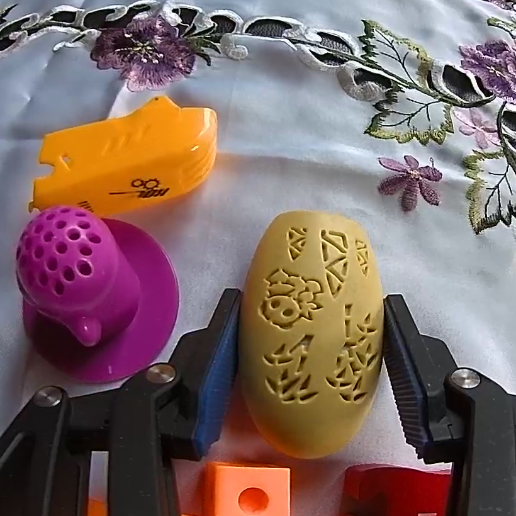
Which direction, left or right in the image, do you nudge the red block at (393, 510) to move it farther from the yellow perforated oval shell?
Answer:
right
Someone told to hand over the right one of the red block at (393, 510) and the yellow perforated oval shell, as seen in this photo, gives the red block at (393, 510). Was that wrong?
Answer:
no
Suppose the image is a map with north at the bottom. Is the yellow perforated oval shell north of the red block at (393, 510)?
Answer:
no
